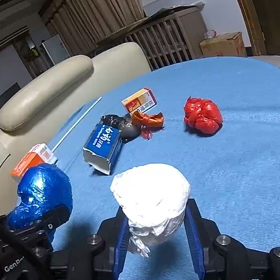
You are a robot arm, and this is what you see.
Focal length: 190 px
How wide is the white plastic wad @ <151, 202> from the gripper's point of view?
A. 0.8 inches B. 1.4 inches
B.
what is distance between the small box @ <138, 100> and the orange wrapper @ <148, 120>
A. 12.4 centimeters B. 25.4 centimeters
A.
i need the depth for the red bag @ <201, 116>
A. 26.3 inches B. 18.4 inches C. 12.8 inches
C.
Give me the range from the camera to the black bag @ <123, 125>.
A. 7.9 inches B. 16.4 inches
B.
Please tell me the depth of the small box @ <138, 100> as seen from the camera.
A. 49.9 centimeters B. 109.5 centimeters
A.
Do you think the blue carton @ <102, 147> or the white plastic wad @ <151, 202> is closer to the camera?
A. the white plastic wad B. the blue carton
A.
